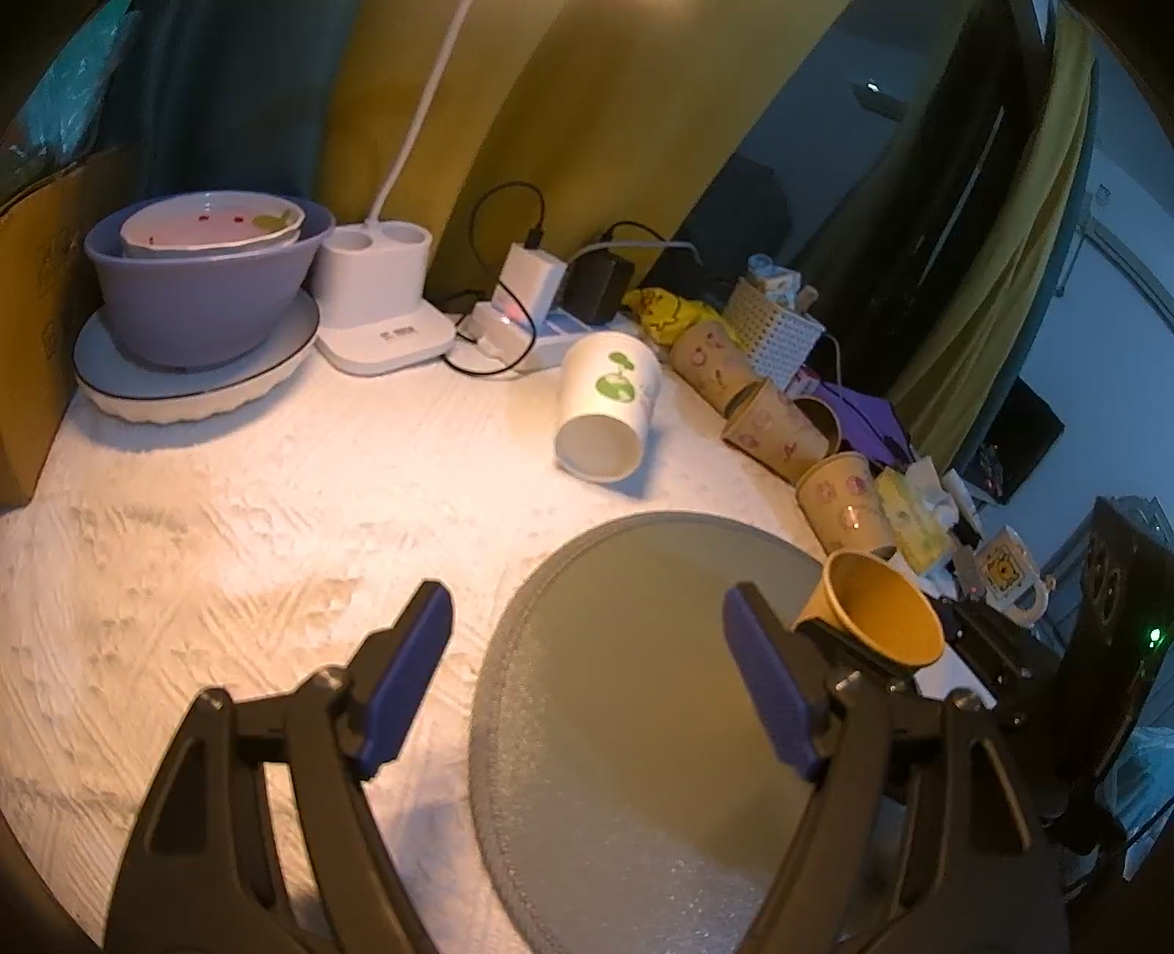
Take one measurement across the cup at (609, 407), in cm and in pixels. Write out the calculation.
Actual size ~ 5.6 cm
Endpoints: (560, 403), (652, 411)
Apparent size = sqrt((652 - 560)**2 + (411 - 403)**2) = 92 px
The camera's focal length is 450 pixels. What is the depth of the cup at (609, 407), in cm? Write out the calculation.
Distance from the camera = focal length * actual size / apparent size = 450 * 5.6 / 92 = 27.4 cm
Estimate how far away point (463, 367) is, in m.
0.324
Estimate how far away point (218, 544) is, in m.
0.143
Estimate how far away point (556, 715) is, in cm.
16.0
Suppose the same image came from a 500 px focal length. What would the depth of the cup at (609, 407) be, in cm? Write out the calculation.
Distance from the camera = focal length * actual size / apparent size = 500 * 5.6 / 92 = 30.4 cm
